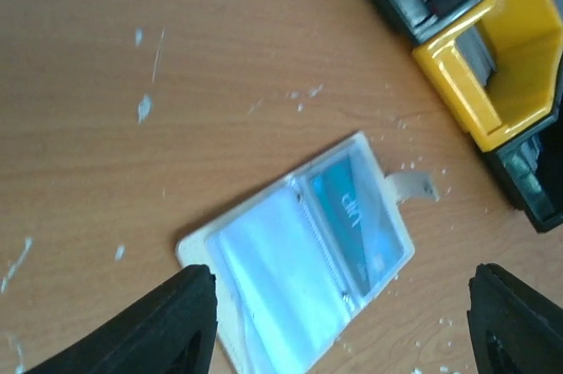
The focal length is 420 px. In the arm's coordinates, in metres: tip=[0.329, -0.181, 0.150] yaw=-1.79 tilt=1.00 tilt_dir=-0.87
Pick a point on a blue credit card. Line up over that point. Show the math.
Blue credit card: pixel (346, 191)
Spot straight below the gripper: (140, 278)
Error right in the picture ≈ 0.123 m
Error up in the picture ≈ 0.054 m
Picture right, in the arm's axes = (cos(yaw), sin(yaw)) = (cos(-1.79), sin(-1.79)) = (-0.217, -0.976)
Picture up, in the arm's axes = (-sin(yaw), cos(yaw)) = (0.976, -0.217)
Move = error right × picture right + error up × picture up = 0.123 × (-0.217, -0.976) + 0.054 × (0.976, -0.217) = (0.026, -0.132) m
New position = tip + move = (0.329, -0.181) + (0.026, -0.132) = (0.355, -0.313) m
Distance to move = √(0.026² + (-0.132)²) = 0.135 m
Lined up already (within 0.02 m)? 0.135 ≥ 0.02, so no
